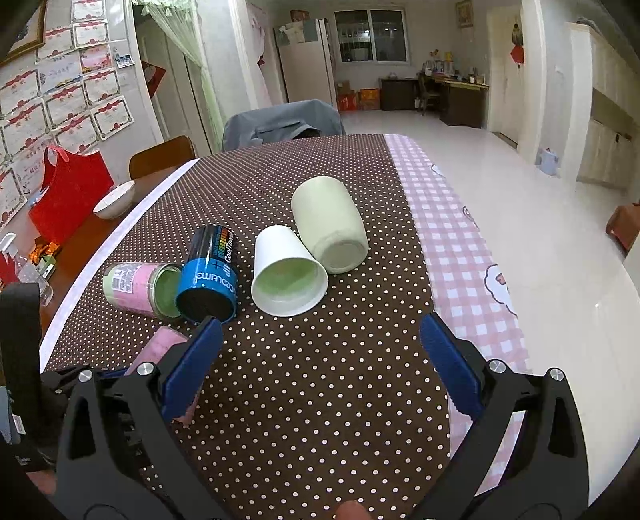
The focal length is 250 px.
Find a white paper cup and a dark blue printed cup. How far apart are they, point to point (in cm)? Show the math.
White paper cup: pixel (290, 282), depth ≈ 26.6 cm
Dark blue printed cup: pixel (207, 289), depth ≈ 21.6 cm
Gap across the image ≈ 7.4 cm
Depth gap = 26.6 - 21.6 = 5.0 cm
Total distance = √(gap across the image² + depth gap²) = √(7.4² + 5.0²) = 8.9 cm
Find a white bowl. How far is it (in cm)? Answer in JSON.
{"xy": [119, 199], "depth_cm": 51.7}
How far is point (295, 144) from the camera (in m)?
0.656
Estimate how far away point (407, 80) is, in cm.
349.7
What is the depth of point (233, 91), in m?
1.901
